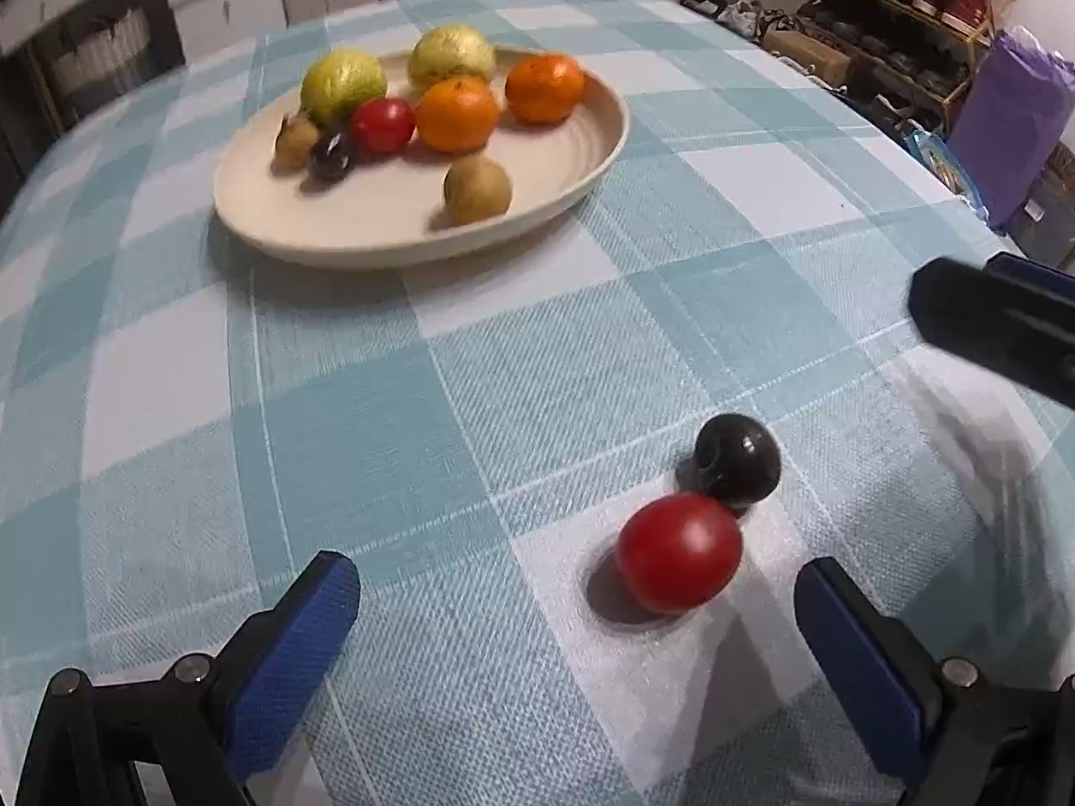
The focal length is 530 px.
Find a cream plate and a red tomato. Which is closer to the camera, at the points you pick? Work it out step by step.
Cream plate: pixel (383, 218), depth ≈ 20.4 cm
Red tomato: pixel (678, 550), depth ≈ 11.6 cm
Comparison: 11.6 < 20.4
Closer to the camera: red tomato
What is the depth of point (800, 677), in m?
0.122
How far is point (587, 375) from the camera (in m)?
0.171
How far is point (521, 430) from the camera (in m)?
0.158
